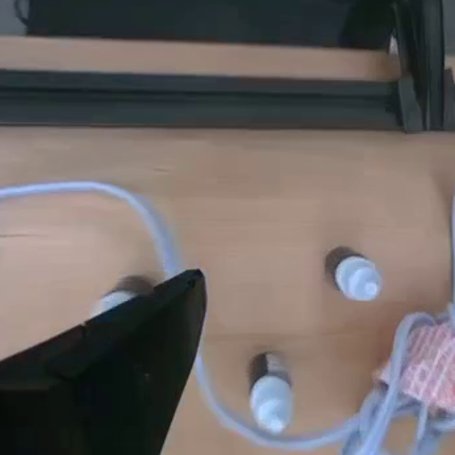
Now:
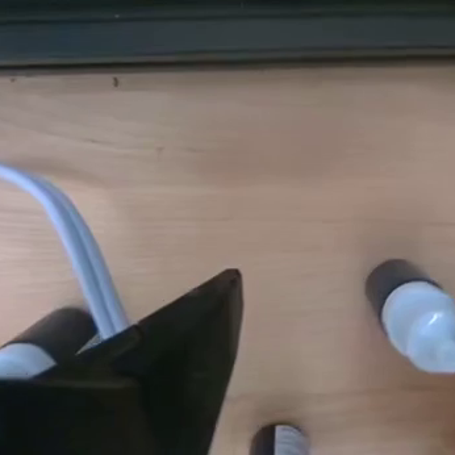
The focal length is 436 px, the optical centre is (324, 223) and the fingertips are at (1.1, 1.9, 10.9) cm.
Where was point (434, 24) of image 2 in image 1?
[363, 111]
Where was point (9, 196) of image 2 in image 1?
[105, 203]
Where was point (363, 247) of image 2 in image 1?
[323, 238]
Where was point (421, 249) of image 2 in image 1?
[358, 239]
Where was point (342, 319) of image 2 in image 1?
[310, 283]
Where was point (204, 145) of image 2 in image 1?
[226, 174]
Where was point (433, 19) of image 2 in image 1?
[363, 108]
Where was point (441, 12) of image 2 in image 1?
[367, 105]
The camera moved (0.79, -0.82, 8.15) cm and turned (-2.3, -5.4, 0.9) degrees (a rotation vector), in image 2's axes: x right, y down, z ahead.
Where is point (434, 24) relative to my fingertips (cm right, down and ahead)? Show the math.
Same point in image 1: (363, 111)
Lens distortion: small
Without the rotation = (363, 111) rotated by (2.3, 5.4, -0.9) degrees = (404, 90)
Disparity in y = 90 - 24 = 66 px
Pixels from centre = 90 - 223 = -133 px
Depth = (focal length · move down - pixels from centre · move ahead) / disparity = (436 · (-0.82) - (-133) · 8.15) / 66 = (-357.52 - (-1083.95)) / 66 = 726.43 / 66 = 11.0 cm
Right of the camera = (x - centre x) · depth / focal length = (434 - 324) · 11.0 / 436 = 2.8 cm
Down from the camera = (y - centre y) · depth / focal length = (24 - 223) · 11.0 / 436 = -5.0 cm
Offset = (right, down, depth) - fingertips = (2.8, -5.0, 11.0) - (1.1, 1.9, 10.9) = (1.7, -6.9, 0.1) cm
Between the fingers? no
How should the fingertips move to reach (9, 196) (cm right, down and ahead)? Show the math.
Same point in image 1: (105, 203)
Lens distortion: small
Without the rotation = (105, 203) rotated by (2.3, 5.4, -0.9) degrees = (153, 190)
Disparity in x = 153 - 9 = 144 px
Pixels from centre = 153 - 324 = -171 px
Depth = (focal length · move right - pixels from centre · move ahead) / disparity = (436 · 0.79 - (-171) · 8.15) / 144 = (344.44 - (-1393.65)) / 144 = 1738.09 / 144 = 12.1 cm
Right of the camera = (x - centre x) · depth / focal length = (9 - 324) · 12.1 / 436 = -8.7 cm
Down from the camera = (y - centre y) · depth / focal length = (196 - 223) · 12.1 / 436 = -0.7 cm
Offset = (right, down, depth) - fingertips = (-8.7, -0.7, 12.1) - (1.1, 1.9, 10.9) = (-9.8, -2.6, 1.2) cm
Between the fingers? no
